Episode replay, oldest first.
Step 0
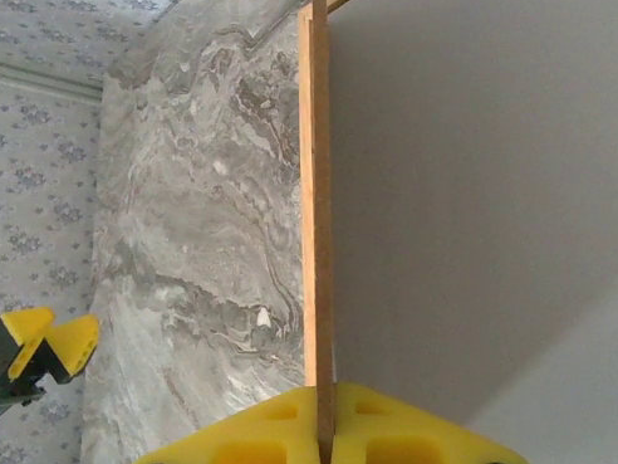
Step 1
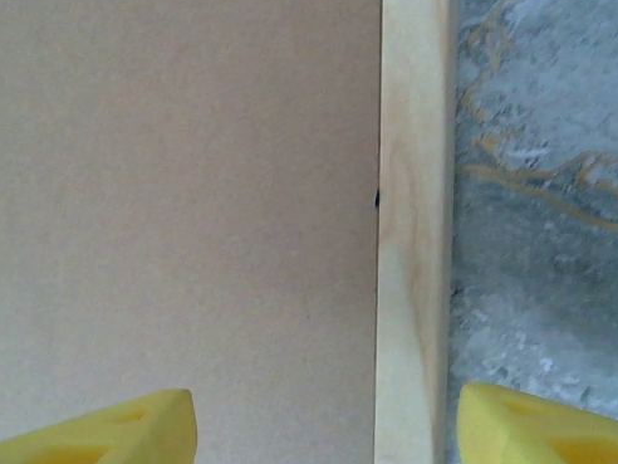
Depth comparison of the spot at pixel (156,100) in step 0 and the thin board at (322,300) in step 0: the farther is the spot at pixel (156,100) in step 0.
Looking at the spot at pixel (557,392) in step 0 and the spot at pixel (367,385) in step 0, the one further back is the spot at pixel (367,385) in step 0.
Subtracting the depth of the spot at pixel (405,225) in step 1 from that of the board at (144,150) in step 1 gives 1.6 in.
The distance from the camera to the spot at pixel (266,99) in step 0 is 18.8 in.
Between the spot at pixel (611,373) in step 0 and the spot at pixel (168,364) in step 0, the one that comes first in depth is the spot at pixel (611,373) in step 0.
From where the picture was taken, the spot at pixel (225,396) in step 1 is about 6.2 in away.
